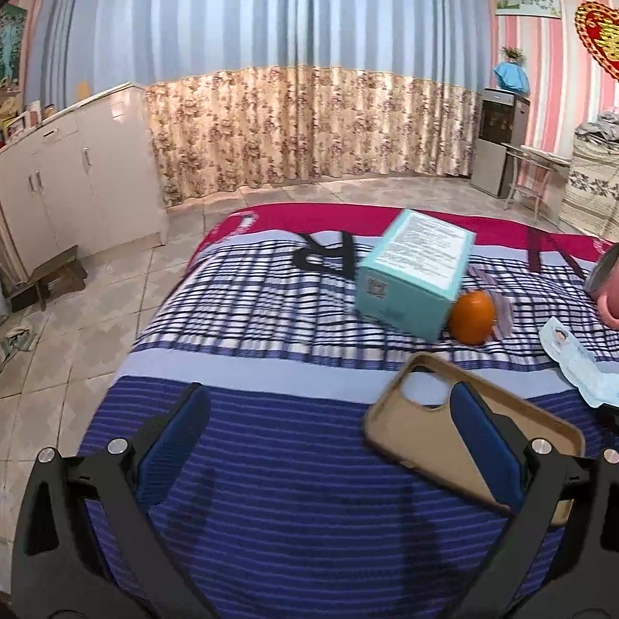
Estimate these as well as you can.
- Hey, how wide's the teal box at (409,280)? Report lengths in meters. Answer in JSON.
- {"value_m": 0.069}
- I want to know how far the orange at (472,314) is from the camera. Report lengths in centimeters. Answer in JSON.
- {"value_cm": 19.8}
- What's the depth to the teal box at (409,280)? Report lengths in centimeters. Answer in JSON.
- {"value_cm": 19.1}
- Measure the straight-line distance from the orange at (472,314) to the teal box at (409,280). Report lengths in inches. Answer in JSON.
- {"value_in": 2.3}
